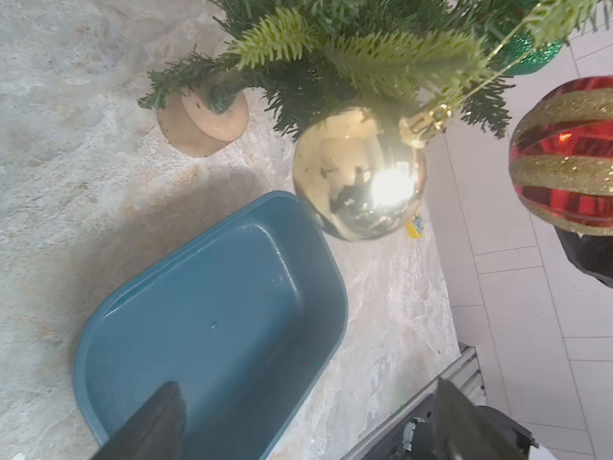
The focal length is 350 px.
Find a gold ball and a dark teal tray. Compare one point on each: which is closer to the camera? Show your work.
Gold ball: pixel (357, 158), depth: about 13.2 cm
Dark teal tray: pixel (229, 321), depth: about 34.0 cm
Comparison: 13.2 < 34.0
Answer: gold ball
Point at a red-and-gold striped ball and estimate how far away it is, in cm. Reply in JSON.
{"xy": [607, 143], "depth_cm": 14.8}
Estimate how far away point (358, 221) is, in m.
0.138
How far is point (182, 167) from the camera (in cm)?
34.4
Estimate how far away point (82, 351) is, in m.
0.204
